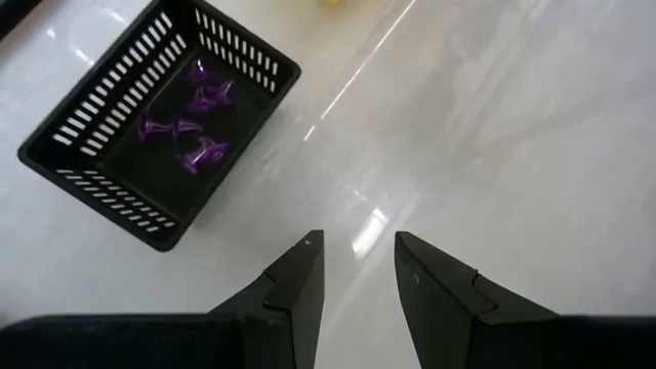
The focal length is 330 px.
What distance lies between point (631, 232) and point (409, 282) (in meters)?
0.345

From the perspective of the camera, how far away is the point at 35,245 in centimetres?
24.7

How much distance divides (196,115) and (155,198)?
0.074 m

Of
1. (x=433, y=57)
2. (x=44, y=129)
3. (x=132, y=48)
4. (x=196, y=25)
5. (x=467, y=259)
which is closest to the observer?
(x=44, y=129)

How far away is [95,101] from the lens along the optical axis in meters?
0.226

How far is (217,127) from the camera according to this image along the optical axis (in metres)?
0.271

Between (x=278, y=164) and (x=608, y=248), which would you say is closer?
(x=278, y=164)

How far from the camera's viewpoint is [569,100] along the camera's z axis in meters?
0.322

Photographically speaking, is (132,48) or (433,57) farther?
(433,57)

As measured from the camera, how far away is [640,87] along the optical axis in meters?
0.334

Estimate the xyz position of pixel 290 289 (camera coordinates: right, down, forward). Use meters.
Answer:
(-0.008, 0.020, 0.067)

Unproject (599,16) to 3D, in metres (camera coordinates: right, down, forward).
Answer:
(0.277, -0.177, 0.340)

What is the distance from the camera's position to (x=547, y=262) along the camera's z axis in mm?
297

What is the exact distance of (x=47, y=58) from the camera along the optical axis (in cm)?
26.5

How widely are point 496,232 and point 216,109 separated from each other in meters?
0.264

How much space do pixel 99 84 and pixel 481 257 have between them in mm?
324

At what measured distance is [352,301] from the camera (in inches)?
10.66

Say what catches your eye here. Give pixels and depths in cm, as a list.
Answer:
- black basket (154, 133): 26.3 cm
